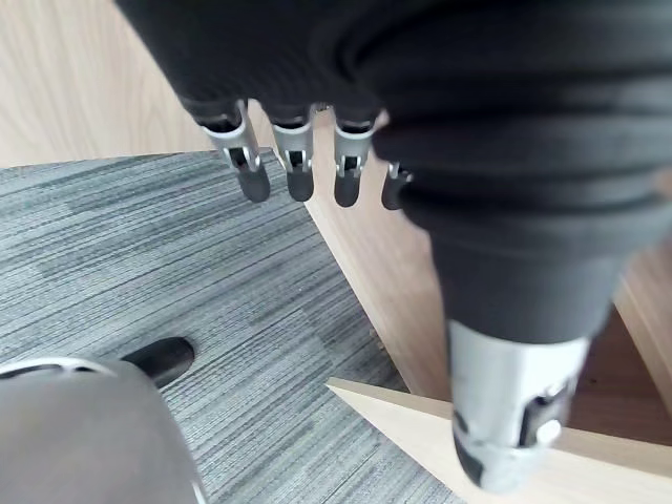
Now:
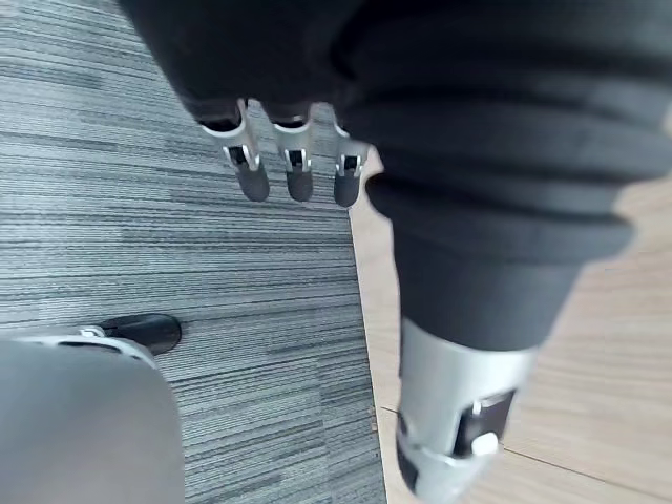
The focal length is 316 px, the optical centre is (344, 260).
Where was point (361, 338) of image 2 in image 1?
[338, 273]
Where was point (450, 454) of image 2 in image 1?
moved
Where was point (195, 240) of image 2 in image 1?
[122, 245]
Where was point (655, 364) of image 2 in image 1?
hidden
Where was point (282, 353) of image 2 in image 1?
[267, 318]
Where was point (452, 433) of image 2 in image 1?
moved
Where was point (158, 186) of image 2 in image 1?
[50, 204]
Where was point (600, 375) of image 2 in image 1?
hidden
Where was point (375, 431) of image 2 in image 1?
[382, 348]
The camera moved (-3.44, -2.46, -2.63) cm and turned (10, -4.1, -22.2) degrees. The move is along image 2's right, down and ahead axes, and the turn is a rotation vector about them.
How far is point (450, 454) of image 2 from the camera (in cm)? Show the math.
In image 1: it moved, so can't triangulate
Estimated depth ≈ 7.2 cm
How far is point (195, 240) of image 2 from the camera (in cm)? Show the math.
In image 1: (122, 245)
Lens distortion: small
Without the rotation = (122, 245) rotated by (-10, 4.1, 22.2) degrees = (167, 224)
Shift in x = 167 − 195 = -28 px
Pixels from centre = 167 − 344 = -177 px
Depth = (focal length × move right − pixels from centre × move ahead) ÷ shift = (316 × (-3.44) − (-177) × (-2.63)) ÷ (-28) = (-1087.04 − 465.51) ÷ (-28) = -1552.55 ÷ (-28) = 55.4 cm
